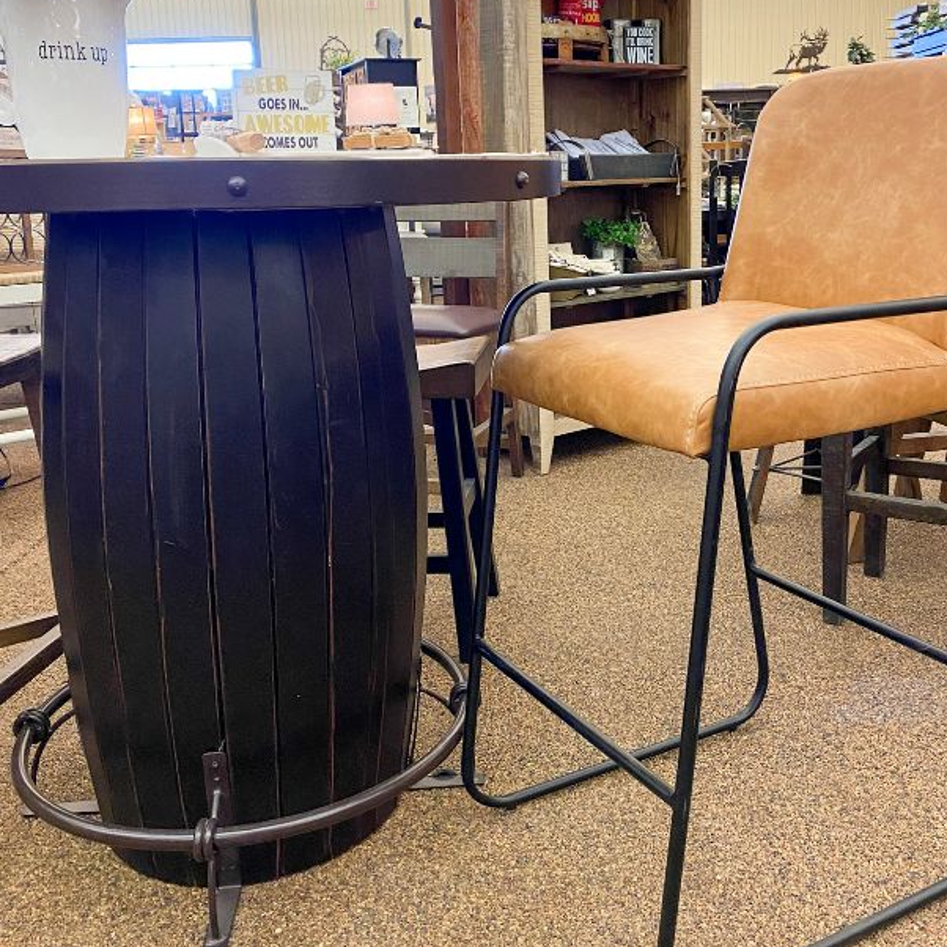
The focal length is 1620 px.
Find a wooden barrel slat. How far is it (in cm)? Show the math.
Pixel: (238, 510)
Endpoints: (219, 213), (252, 878)
Size in pixels = sqrt((252 - 219)^2 + (878 - 213)^2) = 666 px
Actual size ≈ 94.9 cm
Depth = focal length * actual size / size in pixels = 1620 * 94.9 / 666 = 230.8 cm
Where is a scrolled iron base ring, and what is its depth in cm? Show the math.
Pixel: (210, 826)
Endpoints: (33, 814), (455, 748)
Size in pixels = sqrt((455 - 33)^2 + (814 - 748)^2) = 427 px
Actual size ≈ 63.7 cm
Depth = focal length * actual size / size in pixels = 1620 * 63.7 / 427 = 241.7 cm
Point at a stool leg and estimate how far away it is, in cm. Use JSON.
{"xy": [689, 714], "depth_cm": 216.6}
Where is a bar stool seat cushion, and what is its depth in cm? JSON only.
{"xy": [773, 381], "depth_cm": 219.7}
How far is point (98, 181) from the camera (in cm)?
203.4
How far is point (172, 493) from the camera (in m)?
2.257
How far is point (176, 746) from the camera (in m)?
2.390
